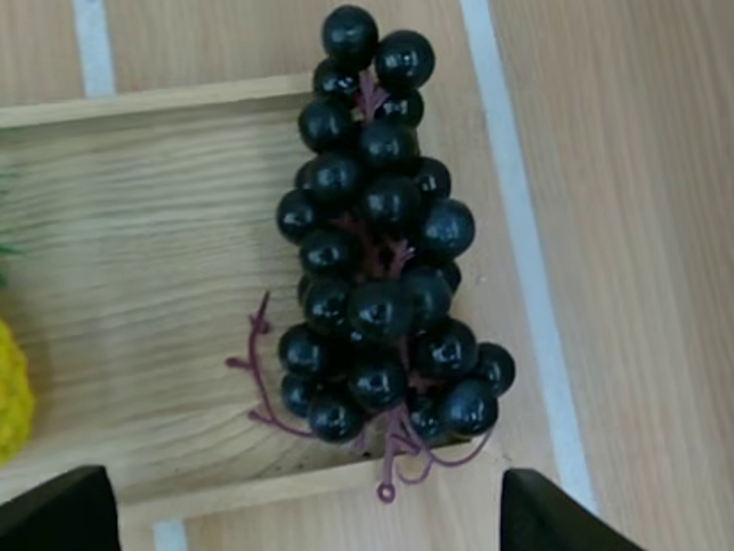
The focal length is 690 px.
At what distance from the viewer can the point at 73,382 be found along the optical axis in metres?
0.262

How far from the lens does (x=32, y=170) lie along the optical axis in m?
0.273

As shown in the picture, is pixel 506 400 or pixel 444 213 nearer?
pixel 444 213

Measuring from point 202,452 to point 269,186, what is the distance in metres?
0.107

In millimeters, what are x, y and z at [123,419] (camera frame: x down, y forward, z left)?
(55, 262, 92)

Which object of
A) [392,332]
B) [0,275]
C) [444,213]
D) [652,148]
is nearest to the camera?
[392,332]

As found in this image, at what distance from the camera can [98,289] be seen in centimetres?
26.8

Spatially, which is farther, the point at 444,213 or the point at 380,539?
the point at 380,539

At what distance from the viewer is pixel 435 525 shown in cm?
27.3

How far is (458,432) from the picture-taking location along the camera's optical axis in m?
0.231

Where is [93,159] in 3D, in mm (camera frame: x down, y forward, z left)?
(-45, 275, 107)

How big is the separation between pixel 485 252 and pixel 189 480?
15.0 cm

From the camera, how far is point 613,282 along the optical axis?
0.968 feet

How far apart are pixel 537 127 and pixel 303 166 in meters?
0.108

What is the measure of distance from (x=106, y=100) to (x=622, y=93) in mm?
217

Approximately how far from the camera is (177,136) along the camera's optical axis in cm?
27.9

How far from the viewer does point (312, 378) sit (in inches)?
9.48

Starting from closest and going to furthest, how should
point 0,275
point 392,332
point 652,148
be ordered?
point 392,332, point 0,275, point 652,148

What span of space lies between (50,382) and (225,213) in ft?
0.303

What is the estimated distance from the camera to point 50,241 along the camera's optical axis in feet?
0.884

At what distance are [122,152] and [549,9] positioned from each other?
19.5 cm

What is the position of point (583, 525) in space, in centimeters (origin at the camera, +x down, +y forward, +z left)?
(3.2, 8.7, -2.8)

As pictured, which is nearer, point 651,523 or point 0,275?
point 0,275
